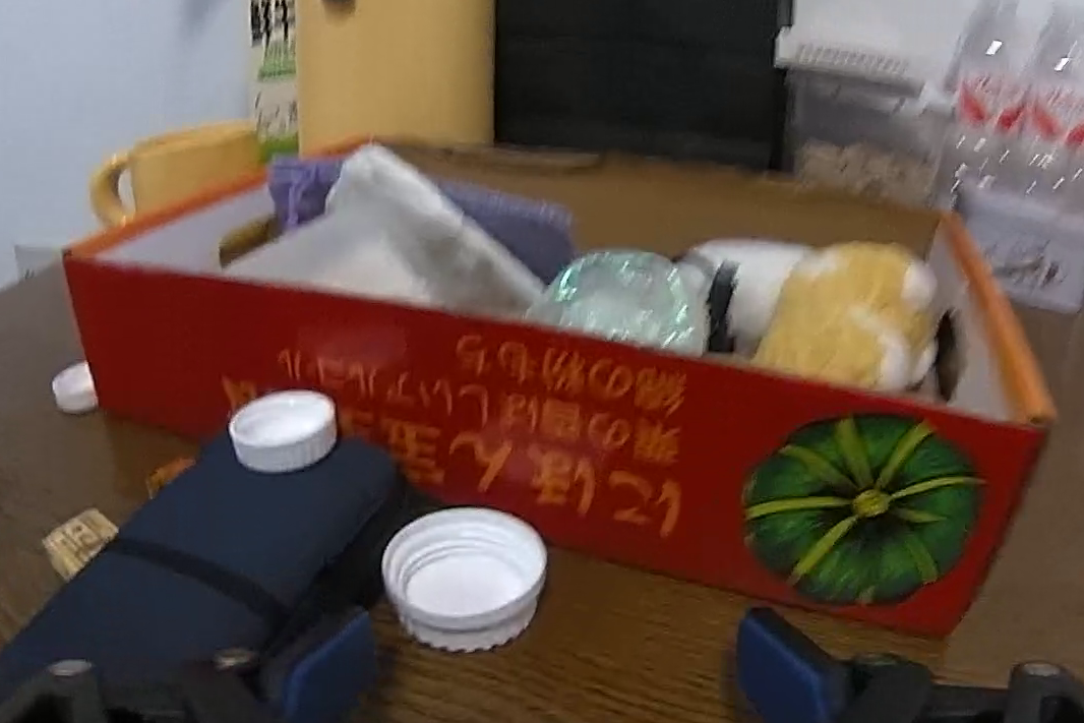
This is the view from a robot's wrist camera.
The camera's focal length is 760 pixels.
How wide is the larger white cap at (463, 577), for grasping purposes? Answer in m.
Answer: 0.039 meters
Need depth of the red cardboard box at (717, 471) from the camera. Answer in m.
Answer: 0.180 meters
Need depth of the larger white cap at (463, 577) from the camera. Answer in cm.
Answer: 18.5 centimeters
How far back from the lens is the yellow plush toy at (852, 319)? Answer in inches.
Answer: 9.2 inches
